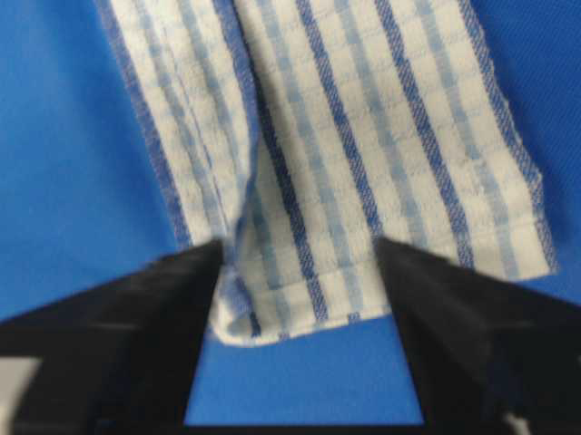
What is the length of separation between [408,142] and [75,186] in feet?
0.427

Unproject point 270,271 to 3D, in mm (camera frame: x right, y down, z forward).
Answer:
(-6, 17, 221)

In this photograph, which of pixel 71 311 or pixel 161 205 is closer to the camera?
pixel 71 311

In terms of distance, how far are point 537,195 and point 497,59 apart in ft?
0.162

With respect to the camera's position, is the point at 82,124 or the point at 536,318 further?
the point at 82,124

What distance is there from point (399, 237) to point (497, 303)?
116 mm

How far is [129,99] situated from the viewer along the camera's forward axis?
0.229 m

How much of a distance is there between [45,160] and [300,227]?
106 millimetres

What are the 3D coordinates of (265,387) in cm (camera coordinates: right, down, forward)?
(-0.8, 6.2, 22.6)

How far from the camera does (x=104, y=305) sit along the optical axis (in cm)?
9.6

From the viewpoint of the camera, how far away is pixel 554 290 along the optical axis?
8.10 inches

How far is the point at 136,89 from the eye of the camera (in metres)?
0.229

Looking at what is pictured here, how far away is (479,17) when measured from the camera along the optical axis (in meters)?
0.206

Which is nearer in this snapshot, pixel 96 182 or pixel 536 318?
pixel 536 318

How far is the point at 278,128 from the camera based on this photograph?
219 millimetres

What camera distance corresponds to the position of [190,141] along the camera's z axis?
0.226 meters

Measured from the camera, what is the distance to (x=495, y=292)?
10.2 cm

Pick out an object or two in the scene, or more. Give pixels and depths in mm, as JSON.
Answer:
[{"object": "towel", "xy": [363, 136], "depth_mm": 214}]
